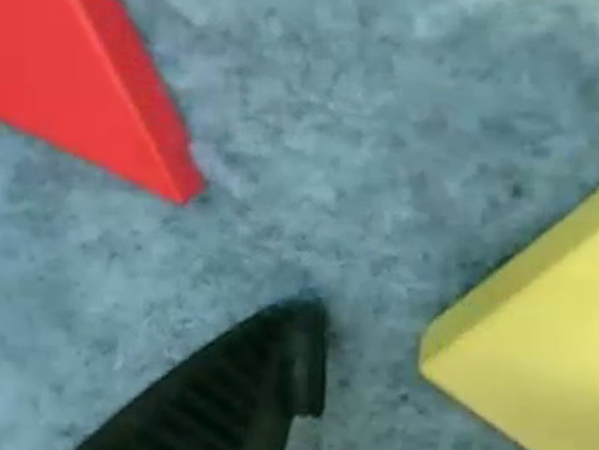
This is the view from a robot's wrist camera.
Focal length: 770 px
### Next: the spot at pixel (186,277) or the spot at pixel (531,268), which is closer to the camera?
That's the spot at pixel (531,268).

### Depth estimate for the spot at pixel (460,91), please. In m, please.
About 0.092 metres from the camera.

### Would you say the spot at pixel (551,86) lies more than 0.04 metres from where the camera is? Write 1 for yes and 0 for no.
1

### What depth does the camera see the spot at pixel (210,249) at, in m?
I'd estimate 0.115 metres.

### depth from camera for the spot at pixel (40,126)
In m, please.
About 0.095 metres from the camera.

### Please report the distance between the lens and the spot at pixel (105,114). In m, please.
0.092 metres from the camera.

